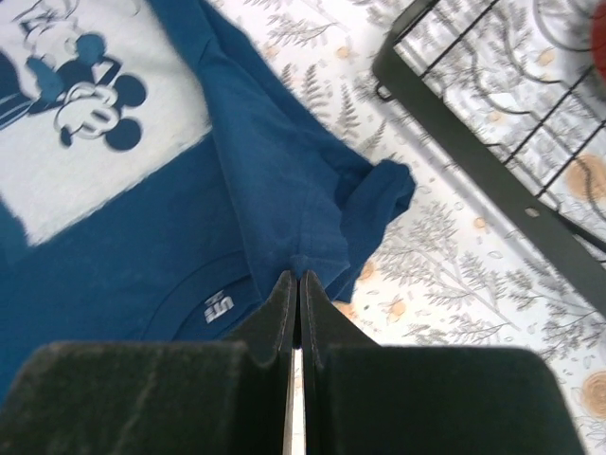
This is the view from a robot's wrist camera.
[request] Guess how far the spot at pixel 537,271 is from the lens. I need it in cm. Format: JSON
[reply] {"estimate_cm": 30.6}
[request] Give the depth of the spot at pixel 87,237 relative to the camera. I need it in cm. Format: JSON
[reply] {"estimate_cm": 28.0}
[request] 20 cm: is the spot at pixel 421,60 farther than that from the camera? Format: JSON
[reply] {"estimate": true}
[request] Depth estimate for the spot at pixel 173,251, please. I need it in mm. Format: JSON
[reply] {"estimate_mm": 282}
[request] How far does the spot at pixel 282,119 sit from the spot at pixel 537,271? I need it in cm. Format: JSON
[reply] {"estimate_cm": 24.2}
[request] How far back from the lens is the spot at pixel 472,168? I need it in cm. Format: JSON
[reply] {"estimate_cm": 26.5}
